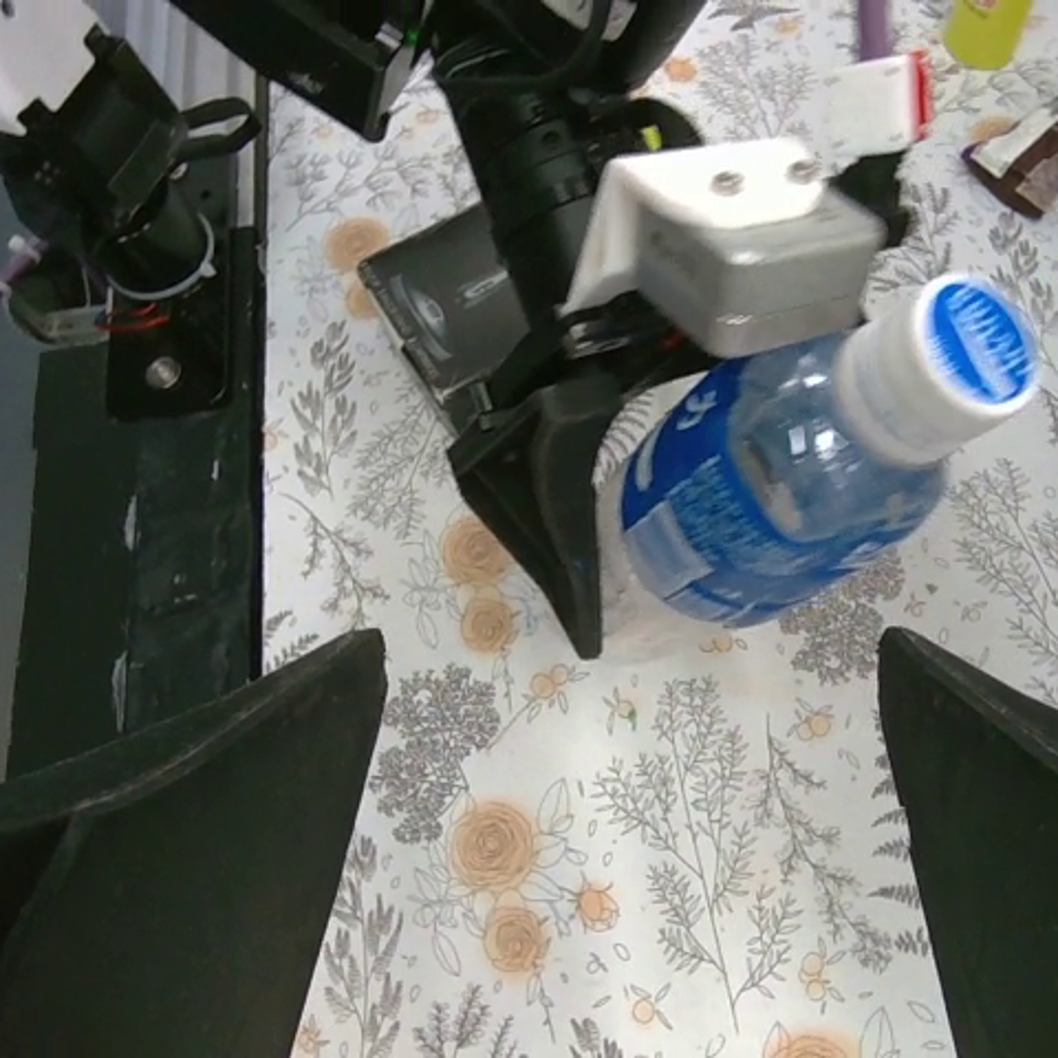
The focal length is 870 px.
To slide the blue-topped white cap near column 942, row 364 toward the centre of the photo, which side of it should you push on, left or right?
Right
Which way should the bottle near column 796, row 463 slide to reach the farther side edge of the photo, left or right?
Left
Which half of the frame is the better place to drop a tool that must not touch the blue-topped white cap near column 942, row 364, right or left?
Left
